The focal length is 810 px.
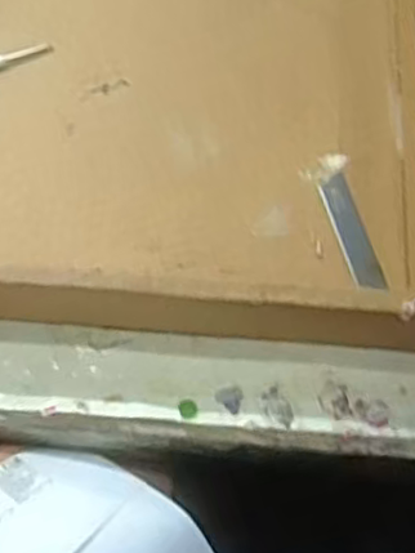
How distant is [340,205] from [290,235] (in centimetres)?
3.8

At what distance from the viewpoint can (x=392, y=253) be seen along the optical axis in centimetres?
48.2

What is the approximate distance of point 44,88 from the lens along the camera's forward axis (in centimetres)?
52.7

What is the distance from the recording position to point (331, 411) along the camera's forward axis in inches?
17.65

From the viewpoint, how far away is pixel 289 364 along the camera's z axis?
0.459 metres

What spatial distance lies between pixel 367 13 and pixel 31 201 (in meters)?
0.263

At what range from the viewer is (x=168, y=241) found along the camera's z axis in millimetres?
480

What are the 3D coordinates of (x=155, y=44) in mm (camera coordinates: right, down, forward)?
(-35, -155, 544)

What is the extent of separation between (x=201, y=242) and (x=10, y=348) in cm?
12.7

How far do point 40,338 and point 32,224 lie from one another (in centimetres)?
7.1

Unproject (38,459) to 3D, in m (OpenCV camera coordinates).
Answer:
(-0.093, 0.101, 0.441)

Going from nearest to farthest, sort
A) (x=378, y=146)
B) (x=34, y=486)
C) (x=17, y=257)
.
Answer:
(x=34, y=486)
(x=17, y=257)
(x=378, y=146)

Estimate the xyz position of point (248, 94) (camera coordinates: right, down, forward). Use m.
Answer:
(0.026, -0.118, 0.532)

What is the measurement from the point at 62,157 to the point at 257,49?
153 millimetres

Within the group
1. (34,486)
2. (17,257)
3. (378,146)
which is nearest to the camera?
(34,486)

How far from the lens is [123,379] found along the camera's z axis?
45.2 centimetres

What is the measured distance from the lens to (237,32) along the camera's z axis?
55.3cm

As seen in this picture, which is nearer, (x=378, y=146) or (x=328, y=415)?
(x=328, y=415)

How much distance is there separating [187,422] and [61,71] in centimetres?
24.9

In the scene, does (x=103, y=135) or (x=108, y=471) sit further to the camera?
(x=103, y=135)

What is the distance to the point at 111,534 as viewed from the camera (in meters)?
0.425

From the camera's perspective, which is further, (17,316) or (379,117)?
(379,117)

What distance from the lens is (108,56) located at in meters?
0.539
